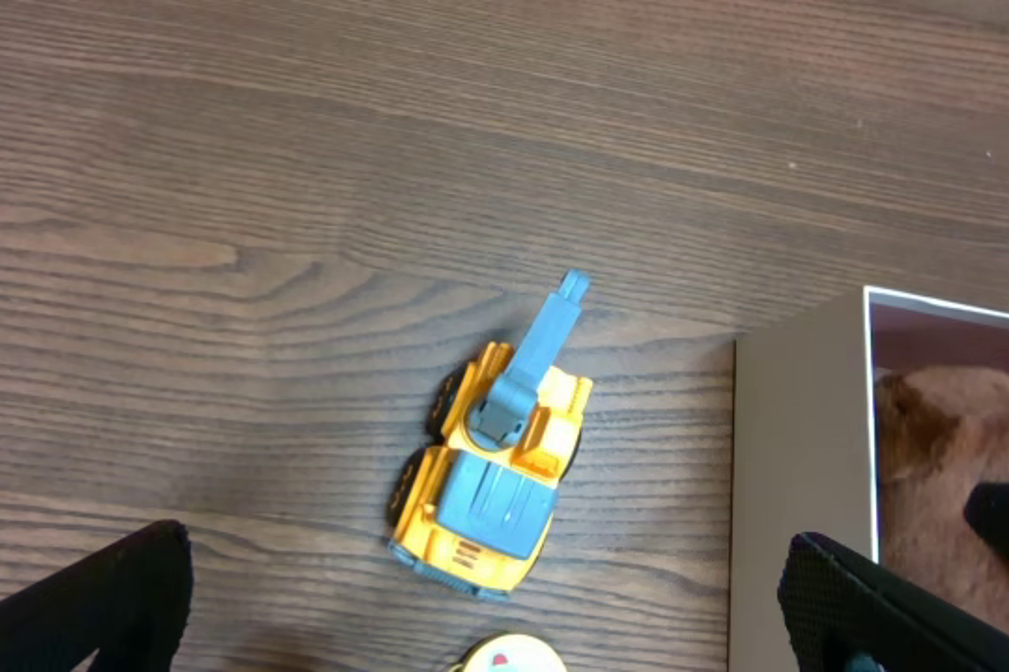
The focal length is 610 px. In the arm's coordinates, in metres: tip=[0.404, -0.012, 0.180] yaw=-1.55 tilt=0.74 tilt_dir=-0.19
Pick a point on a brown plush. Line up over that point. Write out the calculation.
Brown plush: pixel (970, 428)
Spot straight below the gripper: (417, 523)
Error right in the image ≈ 0.209 m
Error up in the image ≈ 0.036 m
Image right, in the arm's axes = (cos(yaw), sin(yaw)) = (cos(-1.55), sin(-1.55)) = (0.021, -1.000)
Image up, in the arm's axes = (-sin(yaw), cos(yaw)) = (1.000, 0.021)
Move = error right × image right + error up × image up = 0.209 × (0.021, -1.000) + 0.036 × (1.000, 0.021) = (0.040, -0.208) m
Target = tip + move = (0.404, -0.012) + (0.040, -0.208) = (0.444, -0.220) m
Length of the move = √(0.040² + (-0.208)²) = 0.212 m
Lined up already (within 0.02 m)? 0.212 ≥ 0.02, so no
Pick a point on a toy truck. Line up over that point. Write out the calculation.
Toy truck: pixel (477, 488)
Spot straight below the gripper: (417, 523)
Error right in the image ≈ 0.018 m
Error up in the image ≈ 0.013 m
Image right, in the arm's axes = (cos(yaw), sin(yaw)) = (cos(-1.55), sin(-1.55)) = (0.021, -1.000)
Image up, in the arm's axes = (-sin(yaw), cos(yaw)) = (1.000, 0.021)
Move = error right × image right + error up × image up = 0.018 × (0.021, -1.000) + 0.013 × (1.000, 0.021) = (0.013, -0.018) m
Target = tip + move = (0.404, -0.012) + (0.013, -0.018) = (0.417, -0.030) m
Length of the move = √(0.013² + (-0.018)²) = 0.022 m
Lined up already (within 0.02 m)? 0.022 ≥ 0.02, so no
